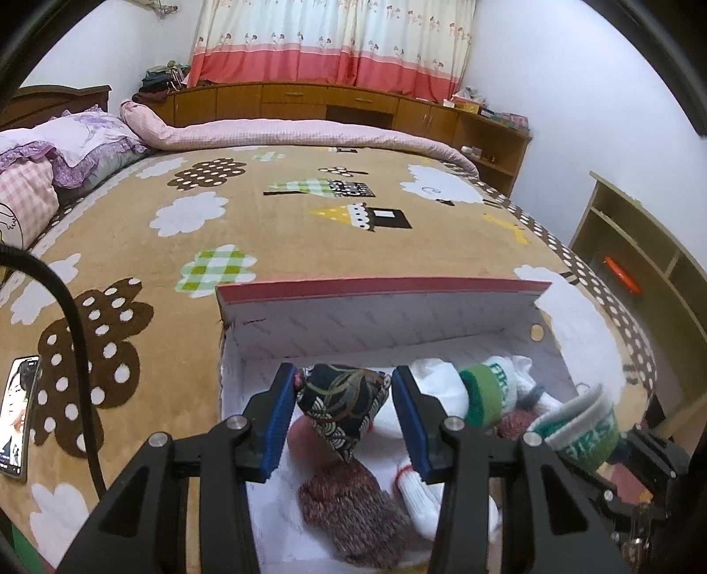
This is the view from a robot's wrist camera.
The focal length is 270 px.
**Does the open cardboard box at [380, 318] lie beyond 10 cm of the camera? Reply YES or NO.**
YES

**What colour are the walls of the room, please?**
The walls are white.

**Along the camera's viewing axis, how much farther is pixel [388, 135] than the dark patterned fabric pouch at [345, 409] in cm? Reply in plain English.**
Around 86.0 cm, I think.

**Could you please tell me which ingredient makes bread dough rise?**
Yeast

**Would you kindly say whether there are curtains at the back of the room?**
Yes, there are curtains at the back of the room.

**Nearer to camera: pixel [172, 334], or pixel [363, 196]? Reply in plain English.**
Pixel [172, 334] is closer.

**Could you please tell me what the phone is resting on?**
The phone is resting on the bed.

**How far away from the viewer does pixel [459, 178] sit in cm? Reply in plain English.**
About 82.3 cm.

